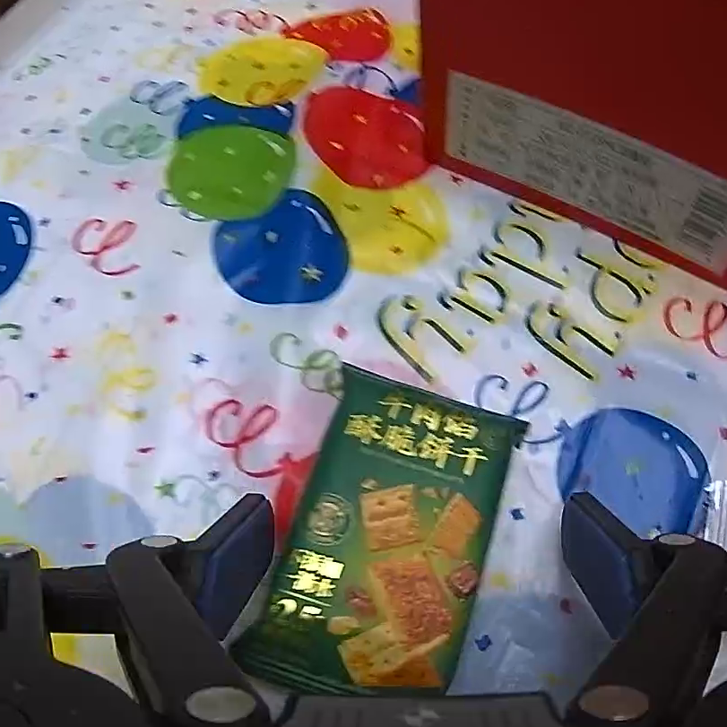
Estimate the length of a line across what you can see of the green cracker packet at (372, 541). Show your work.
Actual size: about 4.7 cm
Endpoints: (293, 516), (481, 576)
Apparent size = sqrt((481 - 293)^2 + (576 - 516)^2) = 197 px
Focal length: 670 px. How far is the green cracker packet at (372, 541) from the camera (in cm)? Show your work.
Distance from the camera = focal length * actual size / apparent size = 670 * 4.7 / 197 = 16.0 cm
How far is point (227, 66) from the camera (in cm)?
25.4
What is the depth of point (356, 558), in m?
0.150
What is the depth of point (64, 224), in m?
0.219
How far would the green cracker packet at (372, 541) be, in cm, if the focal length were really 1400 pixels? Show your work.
Distance from the camera = focal length * actual size / apparent size = 1400 * 4.7 / 197 = 33.4 cm
